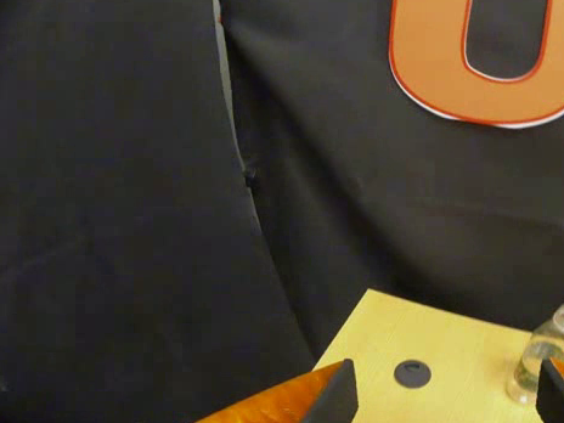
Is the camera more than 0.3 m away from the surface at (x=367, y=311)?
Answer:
yes
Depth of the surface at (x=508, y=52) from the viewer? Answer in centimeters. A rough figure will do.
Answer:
Maybe 39 cm.
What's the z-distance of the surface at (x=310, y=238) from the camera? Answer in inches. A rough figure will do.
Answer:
Roughly 30 in from the viewpoint.
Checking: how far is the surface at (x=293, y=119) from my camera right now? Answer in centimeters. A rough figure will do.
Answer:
Roughly 62 cm.
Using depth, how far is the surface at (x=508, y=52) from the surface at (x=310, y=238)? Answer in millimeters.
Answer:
That's roughly 518 mm.
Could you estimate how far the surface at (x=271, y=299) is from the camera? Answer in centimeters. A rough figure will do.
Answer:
About 85 cm from the camera.
